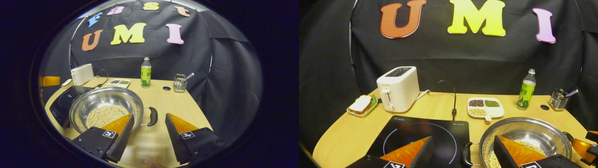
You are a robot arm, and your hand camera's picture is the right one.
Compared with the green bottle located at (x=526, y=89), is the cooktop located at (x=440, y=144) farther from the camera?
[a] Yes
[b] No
b
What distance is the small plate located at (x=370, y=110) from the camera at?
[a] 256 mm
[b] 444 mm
b
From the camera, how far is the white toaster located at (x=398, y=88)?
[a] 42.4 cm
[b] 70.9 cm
a
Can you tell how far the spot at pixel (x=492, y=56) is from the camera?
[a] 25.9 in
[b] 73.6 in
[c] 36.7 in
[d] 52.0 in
a
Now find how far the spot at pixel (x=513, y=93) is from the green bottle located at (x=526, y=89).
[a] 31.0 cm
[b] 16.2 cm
a
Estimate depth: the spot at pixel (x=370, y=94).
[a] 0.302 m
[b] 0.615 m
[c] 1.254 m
b
